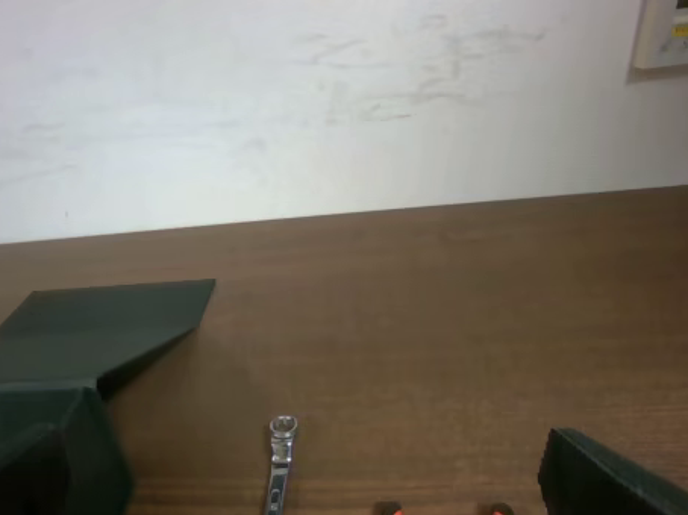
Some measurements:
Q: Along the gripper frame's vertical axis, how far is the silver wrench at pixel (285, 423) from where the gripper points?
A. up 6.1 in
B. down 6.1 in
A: B
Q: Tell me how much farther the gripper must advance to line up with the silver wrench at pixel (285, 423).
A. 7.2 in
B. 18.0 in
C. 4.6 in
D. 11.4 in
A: A
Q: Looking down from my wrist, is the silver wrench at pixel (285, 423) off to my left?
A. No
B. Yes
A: B
